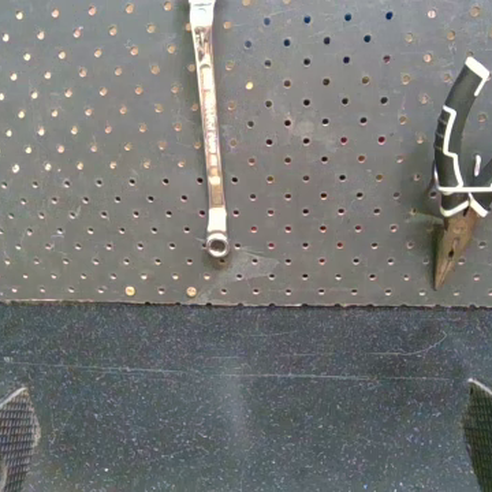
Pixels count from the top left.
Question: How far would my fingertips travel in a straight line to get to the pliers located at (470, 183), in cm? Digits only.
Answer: 26.3

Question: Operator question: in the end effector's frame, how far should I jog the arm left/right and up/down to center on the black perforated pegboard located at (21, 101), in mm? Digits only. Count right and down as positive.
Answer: [-176, -25]

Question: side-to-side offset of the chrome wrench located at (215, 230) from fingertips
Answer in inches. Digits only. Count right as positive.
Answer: -1.3

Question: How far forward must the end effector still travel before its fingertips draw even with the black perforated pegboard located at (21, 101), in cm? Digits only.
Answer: 25.5

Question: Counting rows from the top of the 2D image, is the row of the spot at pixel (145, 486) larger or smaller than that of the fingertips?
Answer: larger

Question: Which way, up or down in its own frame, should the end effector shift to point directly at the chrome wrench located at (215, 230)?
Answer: down

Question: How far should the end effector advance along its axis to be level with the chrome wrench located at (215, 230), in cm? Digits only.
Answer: 23.7

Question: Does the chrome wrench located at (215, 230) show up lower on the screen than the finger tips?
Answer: no

